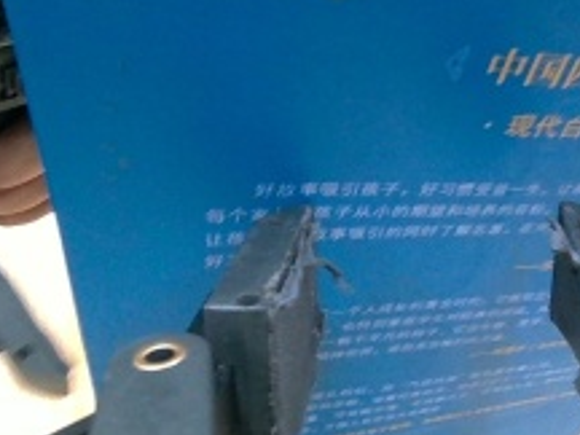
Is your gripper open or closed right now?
Your gripper is open, with a clear gap between its two fingers.

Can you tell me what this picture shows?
It shows dark, worn gripper fingers in front of a blue printed cover with Chinese text in white and gold, with part of someone's hand visible at the left edge.

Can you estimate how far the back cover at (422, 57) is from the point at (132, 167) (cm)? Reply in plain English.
My estimate is 5.4 cm.

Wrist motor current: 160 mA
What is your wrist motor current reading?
160 mA

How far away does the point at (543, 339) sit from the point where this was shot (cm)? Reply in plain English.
About 16.8 cm.

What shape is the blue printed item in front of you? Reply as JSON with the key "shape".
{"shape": "rectangular"}

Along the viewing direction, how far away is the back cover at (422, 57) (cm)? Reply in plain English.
It's 9.8 cm away.

